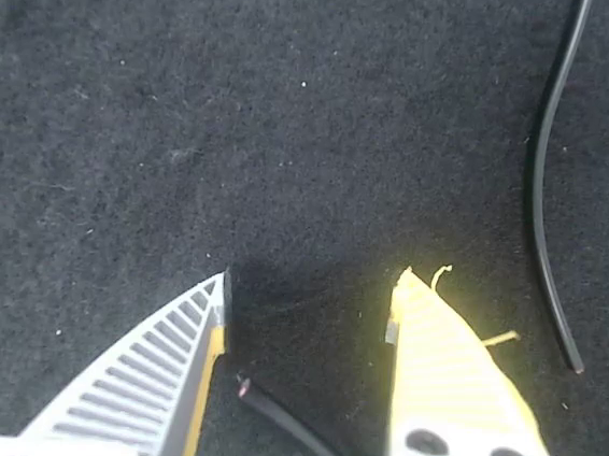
**Question:** If I drew a straight line from the spot at pixel [522, 138] to the spot at pixel [115, 433], how long would it be? (in cm)
**Answer:** 12.1

**Question:** The spot at pixel [218, 95] to the spot at pixel [484, 128], how far? (in cm)
**Answer:** 7.1

**Question:** camera to the spot at pixel [218, 95] distance pls
(in cm)
**Answer:** 12.2

**Question:** camera to the spot at pixel [115, 433] distance pls
(in cm)
**Answer:** 7.6

**Question:** At what distance from the camera does the spot at pixel [484, 128] appear? (in cm)
**Answer:** 13.4

**Question:** Between the spot at pixel [125, 145] and the spot at pixel [543, 114], how far is it? (in cm)
**Answer:** 11.1

**Question:** How far away from the viewer does the spot at pixel [522, 138] sit? (in cm)
**Answer:** 13.6

